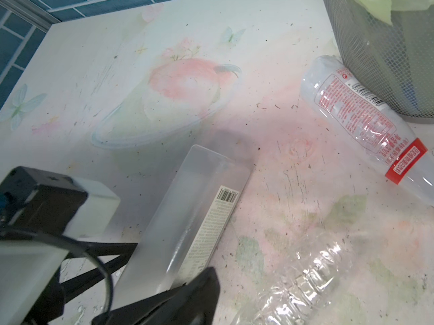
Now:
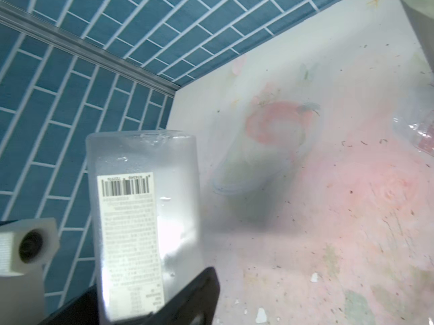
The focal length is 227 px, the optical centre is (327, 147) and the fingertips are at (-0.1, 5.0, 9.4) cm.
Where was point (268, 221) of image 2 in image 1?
[164, 177]
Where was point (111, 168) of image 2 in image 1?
out of view
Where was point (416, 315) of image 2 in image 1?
[300, 250]
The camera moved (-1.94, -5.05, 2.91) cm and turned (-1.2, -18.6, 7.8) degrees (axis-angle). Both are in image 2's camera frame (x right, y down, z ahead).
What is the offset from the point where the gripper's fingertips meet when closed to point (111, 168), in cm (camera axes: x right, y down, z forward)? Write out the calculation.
In image 1: out of view, so can't triangulate
Depth: about 14.9 cm
Right of the camera = (x - centre x) * depth / focal length = (111 - 327) * 14.9 / 227 = -14.2 cm
Down from the camera = (y - centre y) * depth / focal length = (168 - 147) * 14.9 / 227 = 1.4 cm
Offset = (right, down, depth) - fingertips = (-14.2, 1.4, 14.9) - (-0.1, 5.0, 9.4) = (-14.1, -3.6, 5.5) cm
Between the fingers? no
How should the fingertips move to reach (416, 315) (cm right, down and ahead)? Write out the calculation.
In image 1: (300, 250)
Lens distortion: small
With the camera's turn undone = (300, 250) rotated by (1.2, 18.6, -7.8) degrees = (389, 244)
Parallax in y = 244 - 315 = -71 px
Pixels from centre = 244 - 147 = 97 px
Depth = (focal length * move down - pixels from centre * move ahead) / parallax = (227 * (-5.05) - 97 * 2.91) / (-71) = (-1146.35 - 282.27) / (-71) = -1428.62 / (-71) = 20.1 cm
Right of the camera: about 7.8 cm
Down from the camera: about 13.9 cm
Offset = (right, down, depth) - fingertips = (7.8, 13.9, 20.1) - (-0.1, 5.0, 9.4) = (7.9, 8.9, 10.7) cm
Between the fingers? no
